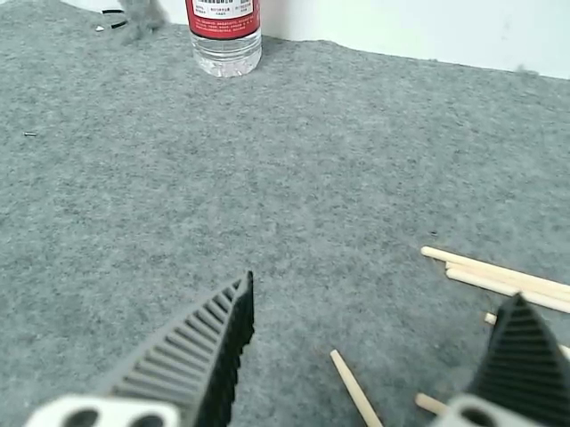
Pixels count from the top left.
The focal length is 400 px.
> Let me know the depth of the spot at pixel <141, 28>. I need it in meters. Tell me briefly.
Around 0.407m.
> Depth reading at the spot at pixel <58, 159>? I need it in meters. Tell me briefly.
Depth: 0.286m.
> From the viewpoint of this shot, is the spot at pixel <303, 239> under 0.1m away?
no
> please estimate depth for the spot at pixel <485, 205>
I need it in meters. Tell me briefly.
0.261m, roughly.
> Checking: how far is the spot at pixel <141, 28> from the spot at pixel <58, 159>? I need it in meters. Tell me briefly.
Approximately 0.192m.
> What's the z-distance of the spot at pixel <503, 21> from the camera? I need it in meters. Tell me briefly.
That's 0.345m.
